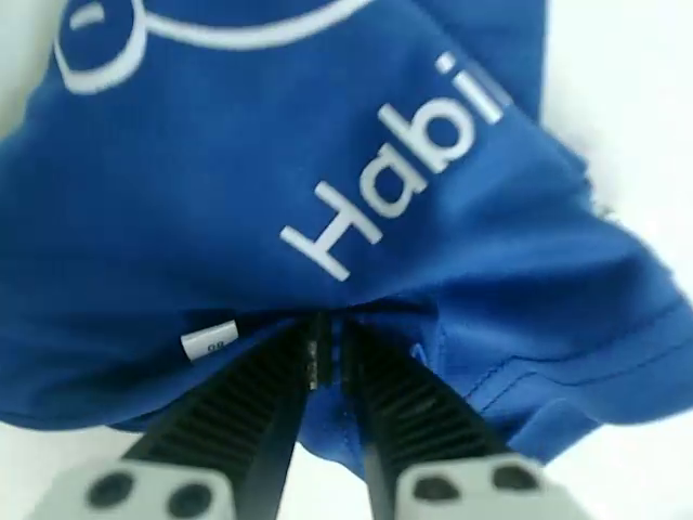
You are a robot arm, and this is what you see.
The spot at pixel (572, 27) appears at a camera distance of 123 mm.
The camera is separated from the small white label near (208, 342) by 131 mm.
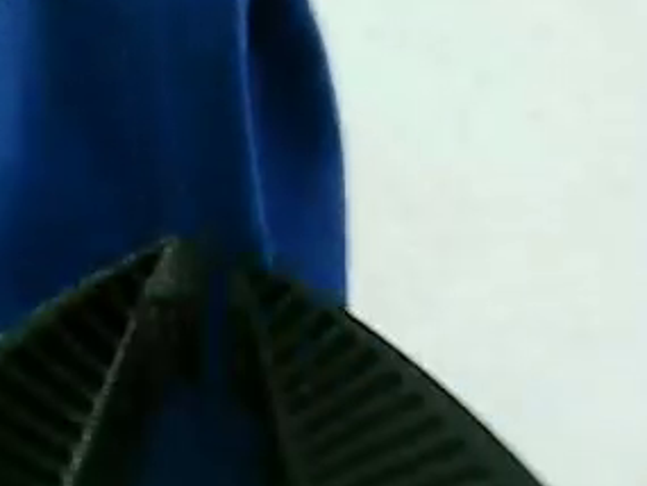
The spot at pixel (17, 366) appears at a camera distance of 106 mm.
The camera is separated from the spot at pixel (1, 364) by 106 mm.
